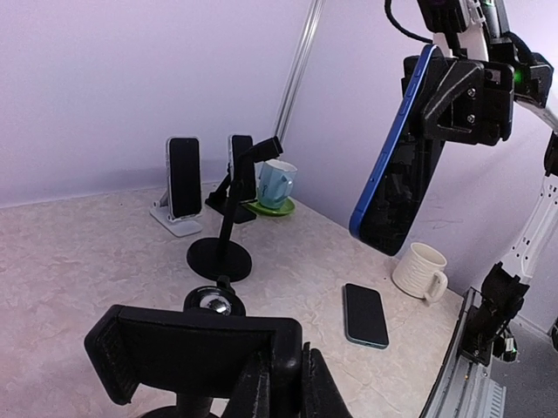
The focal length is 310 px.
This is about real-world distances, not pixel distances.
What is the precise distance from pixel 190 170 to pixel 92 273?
261 mm

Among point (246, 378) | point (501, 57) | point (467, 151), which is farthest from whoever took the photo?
point (467, 151)

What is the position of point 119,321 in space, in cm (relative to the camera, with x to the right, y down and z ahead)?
(-5.6, 3.9, 9.3)

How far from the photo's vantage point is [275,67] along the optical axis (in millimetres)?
863

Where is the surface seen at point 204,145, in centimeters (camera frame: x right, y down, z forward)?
(-20.4, -17.3, 80.7)

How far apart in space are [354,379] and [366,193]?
0.30 meters

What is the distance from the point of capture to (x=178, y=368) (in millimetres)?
93

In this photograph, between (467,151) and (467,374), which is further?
(467,151)

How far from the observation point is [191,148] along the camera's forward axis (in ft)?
1.81

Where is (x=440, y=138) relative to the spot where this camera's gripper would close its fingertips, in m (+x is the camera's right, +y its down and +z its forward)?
(0.109, -0.099, 0.093)

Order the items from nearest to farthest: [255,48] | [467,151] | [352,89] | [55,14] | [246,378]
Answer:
[246,378] → [55,14] → [467,151] → [255,48] → [352,89]

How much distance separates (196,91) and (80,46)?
31.4 cm

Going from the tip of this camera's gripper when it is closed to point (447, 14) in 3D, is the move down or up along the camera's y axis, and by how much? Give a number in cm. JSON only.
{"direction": "up", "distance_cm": 19.3}

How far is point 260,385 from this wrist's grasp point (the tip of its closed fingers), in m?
0.03

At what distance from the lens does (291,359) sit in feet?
0.26

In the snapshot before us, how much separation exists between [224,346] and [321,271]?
51.4cm

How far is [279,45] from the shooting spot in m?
0.83

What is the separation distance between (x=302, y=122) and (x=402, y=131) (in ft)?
2.68

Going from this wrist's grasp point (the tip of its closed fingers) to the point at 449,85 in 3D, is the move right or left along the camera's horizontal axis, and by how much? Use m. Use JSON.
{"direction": "right", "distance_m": 0.115}

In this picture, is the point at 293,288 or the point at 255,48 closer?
the point at 293,288

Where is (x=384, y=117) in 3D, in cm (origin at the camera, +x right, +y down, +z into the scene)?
(28.8, -25.4, 78.7)

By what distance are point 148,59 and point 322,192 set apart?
0.62 m

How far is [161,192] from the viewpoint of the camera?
0.70 meters

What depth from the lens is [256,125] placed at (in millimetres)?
922

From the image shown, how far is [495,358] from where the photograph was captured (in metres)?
0.43

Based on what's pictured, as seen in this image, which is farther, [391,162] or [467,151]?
[467,151]

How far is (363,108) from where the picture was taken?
0.82 meters
